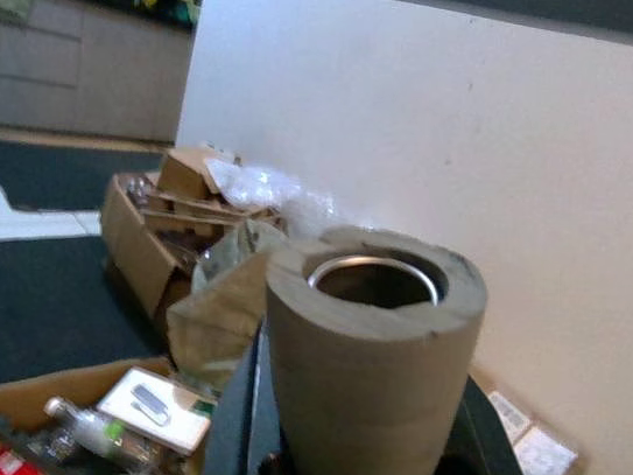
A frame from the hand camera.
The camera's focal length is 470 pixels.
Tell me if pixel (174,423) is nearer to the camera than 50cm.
No.
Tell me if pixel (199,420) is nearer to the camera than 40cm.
No.
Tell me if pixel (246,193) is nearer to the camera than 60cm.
No.
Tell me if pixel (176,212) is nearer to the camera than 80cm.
No.
